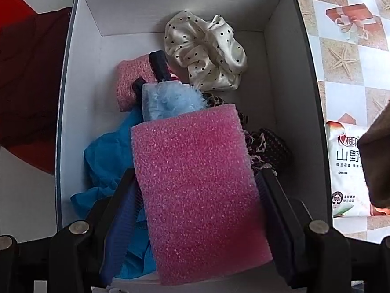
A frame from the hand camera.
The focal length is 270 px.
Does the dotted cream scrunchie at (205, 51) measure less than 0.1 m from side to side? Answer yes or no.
yes

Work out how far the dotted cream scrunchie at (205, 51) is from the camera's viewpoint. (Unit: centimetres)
27.0 cm

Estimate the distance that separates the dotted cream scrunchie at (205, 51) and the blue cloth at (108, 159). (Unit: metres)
0.141 m

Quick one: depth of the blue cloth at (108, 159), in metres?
0.221 m

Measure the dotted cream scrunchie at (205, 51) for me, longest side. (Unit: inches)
4.0 in

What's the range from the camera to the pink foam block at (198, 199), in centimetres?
10.0 cm

